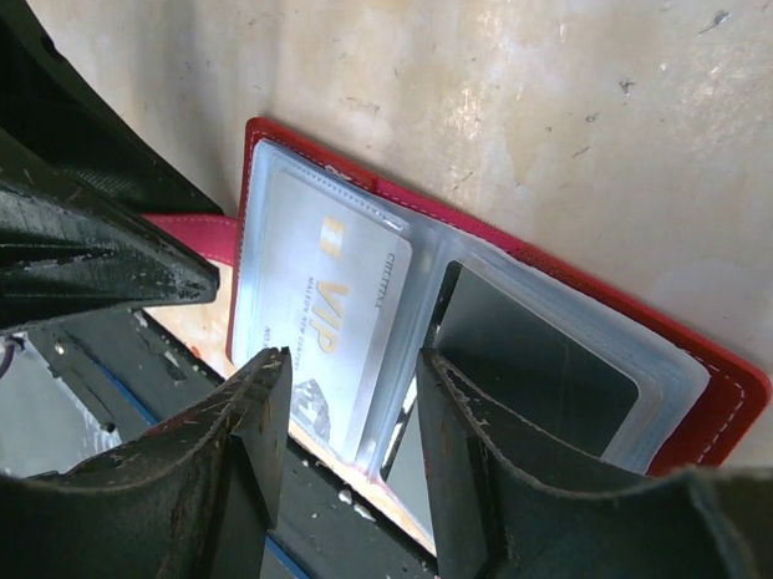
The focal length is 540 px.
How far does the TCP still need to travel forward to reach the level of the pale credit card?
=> 3.3 centimetres.
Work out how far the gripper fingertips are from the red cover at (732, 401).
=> 8.9 centimetres.
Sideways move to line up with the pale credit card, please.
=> Left: 0.6 centimetres.
